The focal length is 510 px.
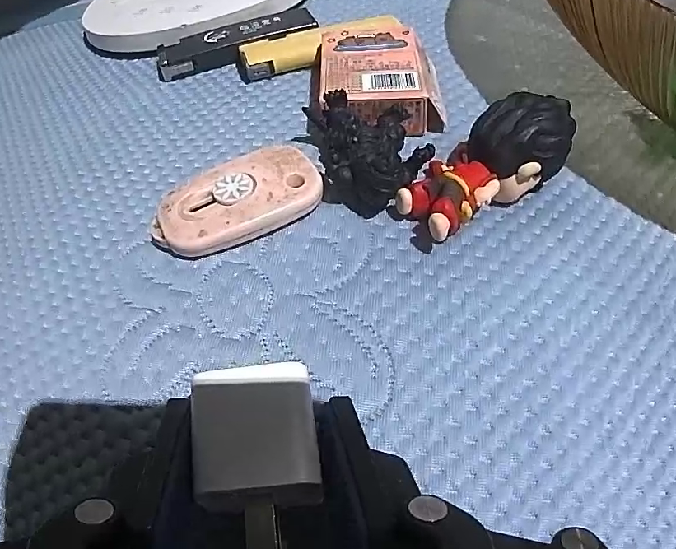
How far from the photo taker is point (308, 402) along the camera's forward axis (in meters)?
0.105

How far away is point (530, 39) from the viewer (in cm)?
22.8

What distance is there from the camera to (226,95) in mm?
216

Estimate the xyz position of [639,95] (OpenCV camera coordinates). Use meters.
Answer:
(0.117, -0.067, 0.160)

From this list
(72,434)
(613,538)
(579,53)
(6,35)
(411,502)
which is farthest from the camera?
(6,35)

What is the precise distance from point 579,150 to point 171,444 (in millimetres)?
175

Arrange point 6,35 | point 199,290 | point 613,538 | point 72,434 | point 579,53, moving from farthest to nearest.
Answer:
point 6,35, point 579,53, point 199,290, point 72,434, point 613,538

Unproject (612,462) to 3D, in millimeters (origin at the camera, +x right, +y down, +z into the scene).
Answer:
(73, 47, 112)

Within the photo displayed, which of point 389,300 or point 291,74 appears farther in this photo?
point 291,74

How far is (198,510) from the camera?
112 millimetres

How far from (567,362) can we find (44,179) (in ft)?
0.696

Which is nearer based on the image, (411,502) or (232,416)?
(411,502)

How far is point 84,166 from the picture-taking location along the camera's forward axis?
194 mm

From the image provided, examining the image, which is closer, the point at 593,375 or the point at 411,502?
the point at 411,502

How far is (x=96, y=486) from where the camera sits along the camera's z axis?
116 millimetres

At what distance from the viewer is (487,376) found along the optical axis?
13.0 centimetres

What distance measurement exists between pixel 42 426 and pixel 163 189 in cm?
9.8

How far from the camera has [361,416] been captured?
126 mm

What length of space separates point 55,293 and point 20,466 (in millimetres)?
63

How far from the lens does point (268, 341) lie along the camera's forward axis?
141 millimetres

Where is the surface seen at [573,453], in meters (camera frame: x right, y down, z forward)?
(0.062, 0.045, 0.115)

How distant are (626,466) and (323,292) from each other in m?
0.100

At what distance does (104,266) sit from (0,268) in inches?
1.93
